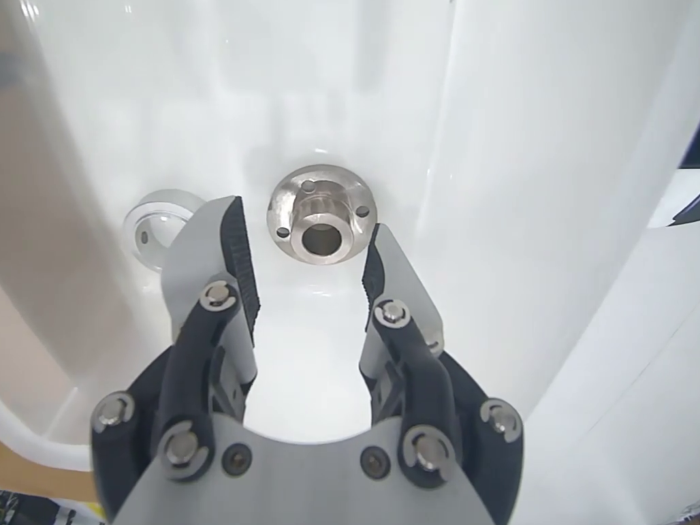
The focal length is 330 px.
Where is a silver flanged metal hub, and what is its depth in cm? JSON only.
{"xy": [320, 210], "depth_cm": 14.3}
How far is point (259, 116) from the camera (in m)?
0.14
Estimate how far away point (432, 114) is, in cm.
14.3
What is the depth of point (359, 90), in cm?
13.8
